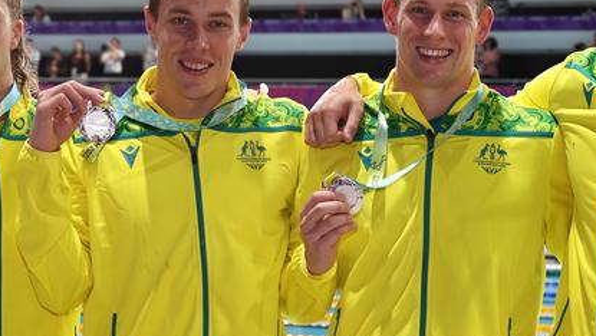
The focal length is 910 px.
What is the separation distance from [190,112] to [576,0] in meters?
14.1

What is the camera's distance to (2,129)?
8.19ft

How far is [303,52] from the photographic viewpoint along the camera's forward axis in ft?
52.4

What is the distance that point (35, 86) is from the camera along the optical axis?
8.87 ft

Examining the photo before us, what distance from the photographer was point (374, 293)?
7.36 feet

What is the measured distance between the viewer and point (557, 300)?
2.45 meters

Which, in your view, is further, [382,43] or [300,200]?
[382,43]

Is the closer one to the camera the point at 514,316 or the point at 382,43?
the point at 514,316

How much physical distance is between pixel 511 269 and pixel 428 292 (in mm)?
216

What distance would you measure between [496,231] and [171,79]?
35.9 inches

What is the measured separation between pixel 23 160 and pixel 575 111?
140cm

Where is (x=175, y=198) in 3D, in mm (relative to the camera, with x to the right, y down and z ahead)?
(-305, 77, 2311)

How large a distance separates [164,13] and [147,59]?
1234 centimetres

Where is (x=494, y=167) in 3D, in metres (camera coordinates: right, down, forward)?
(0.49, 0.00, 2.26)

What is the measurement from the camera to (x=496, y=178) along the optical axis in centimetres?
225

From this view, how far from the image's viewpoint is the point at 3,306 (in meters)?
2.42

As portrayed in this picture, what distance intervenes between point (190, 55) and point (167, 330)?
0.69 m

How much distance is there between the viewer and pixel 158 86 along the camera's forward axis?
96.5 inches

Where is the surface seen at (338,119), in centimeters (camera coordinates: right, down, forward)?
(10, -12, 231)

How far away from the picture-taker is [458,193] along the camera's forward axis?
2246 mm

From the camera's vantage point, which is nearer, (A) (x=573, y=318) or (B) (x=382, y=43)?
(A) (x=573, y=318)
